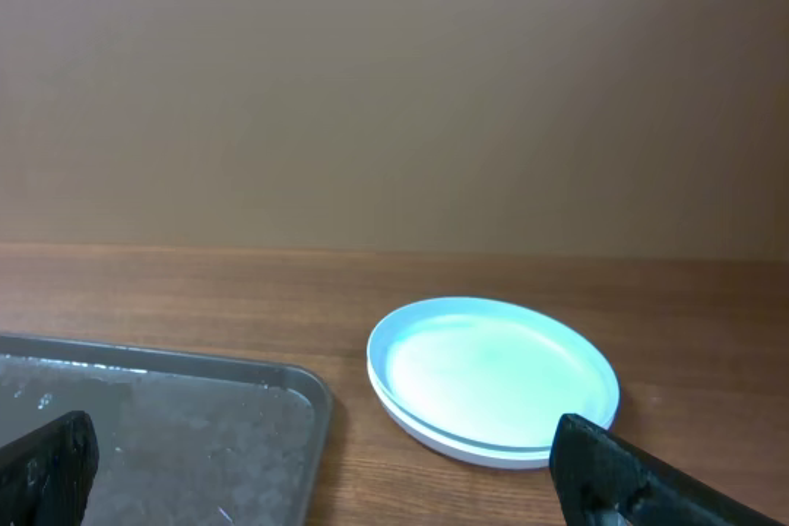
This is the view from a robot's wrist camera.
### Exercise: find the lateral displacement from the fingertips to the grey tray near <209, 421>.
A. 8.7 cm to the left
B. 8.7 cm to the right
A.

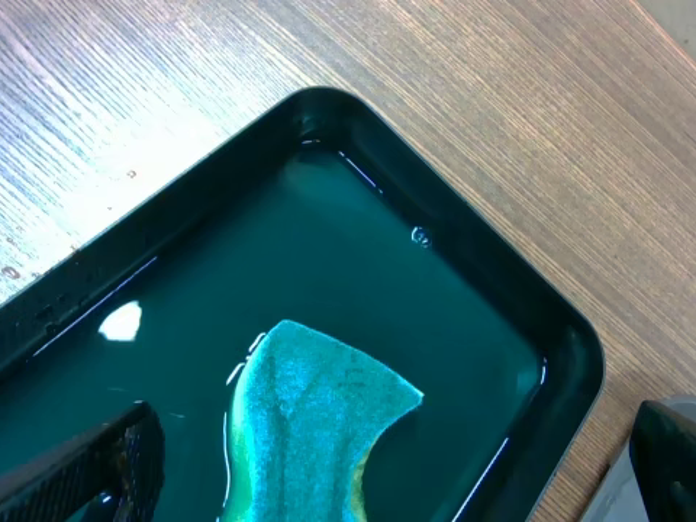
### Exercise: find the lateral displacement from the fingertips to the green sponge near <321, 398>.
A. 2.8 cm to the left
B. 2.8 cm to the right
A.

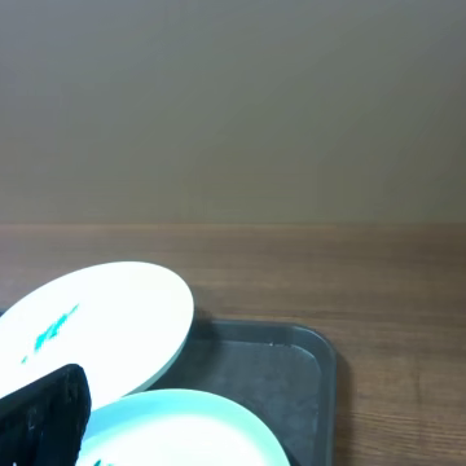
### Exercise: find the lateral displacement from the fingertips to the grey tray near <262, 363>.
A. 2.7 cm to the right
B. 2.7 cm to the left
B.

